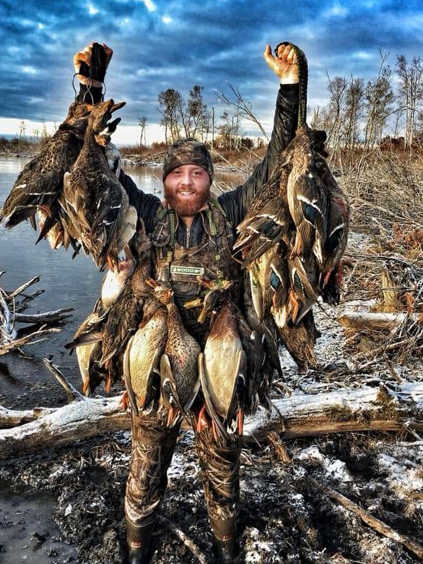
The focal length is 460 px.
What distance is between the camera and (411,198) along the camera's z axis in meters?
10.4

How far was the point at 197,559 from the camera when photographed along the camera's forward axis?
2995 millimetres

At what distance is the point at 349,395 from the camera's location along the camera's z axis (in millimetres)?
4565

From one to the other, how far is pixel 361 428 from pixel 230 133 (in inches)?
342

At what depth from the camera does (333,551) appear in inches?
124

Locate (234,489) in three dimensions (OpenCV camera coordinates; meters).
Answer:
(0.15, 1.37, 3.00)

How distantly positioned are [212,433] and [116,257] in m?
1.24

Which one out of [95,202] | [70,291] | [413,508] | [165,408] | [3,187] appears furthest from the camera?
[3,187]

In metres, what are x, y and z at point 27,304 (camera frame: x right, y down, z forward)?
(-3.46, 0.42, 8.49)

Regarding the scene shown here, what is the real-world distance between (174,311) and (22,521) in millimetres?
2081

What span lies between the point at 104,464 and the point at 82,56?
127 inches

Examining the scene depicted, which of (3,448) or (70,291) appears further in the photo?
(70,291)

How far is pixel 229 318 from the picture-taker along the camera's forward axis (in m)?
2.74

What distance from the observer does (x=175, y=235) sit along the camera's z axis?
2.93m

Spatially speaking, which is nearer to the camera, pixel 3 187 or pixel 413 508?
pixel 413 508

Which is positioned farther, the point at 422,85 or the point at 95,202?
the point at 422,85

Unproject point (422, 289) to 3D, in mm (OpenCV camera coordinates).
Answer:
(3077, 114, 6725)

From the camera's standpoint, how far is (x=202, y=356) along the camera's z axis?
2.64 metres

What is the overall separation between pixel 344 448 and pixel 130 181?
320cm

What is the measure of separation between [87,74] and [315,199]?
146cm

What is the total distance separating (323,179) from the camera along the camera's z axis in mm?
2417

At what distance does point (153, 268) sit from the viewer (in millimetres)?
2908

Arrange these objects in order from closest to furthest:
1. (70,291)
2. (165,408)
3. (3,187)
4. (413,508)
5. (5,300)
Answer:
(165,408) < (413,508) < (5,300) < (70,291) < (3,187)
